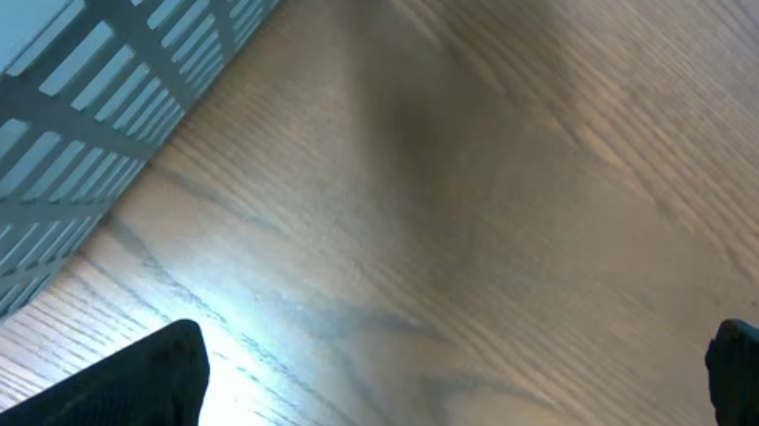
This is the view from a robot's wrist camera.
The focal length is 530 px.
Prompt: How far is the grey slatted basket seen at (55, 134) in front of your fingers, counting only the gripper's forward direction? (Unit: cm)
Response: The grey slatted basket seen at (55, 134) is 9.9 centimetres ahead.

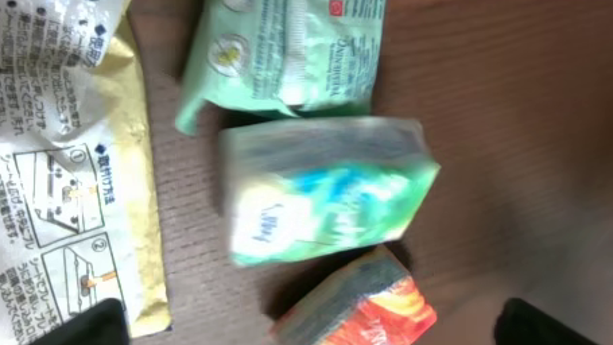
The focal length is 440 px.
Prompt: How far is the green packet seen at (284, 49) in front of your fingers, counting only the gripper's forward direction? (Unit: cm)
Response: The green packet seen at (284, 49) is 6.3 centimetres ahead.

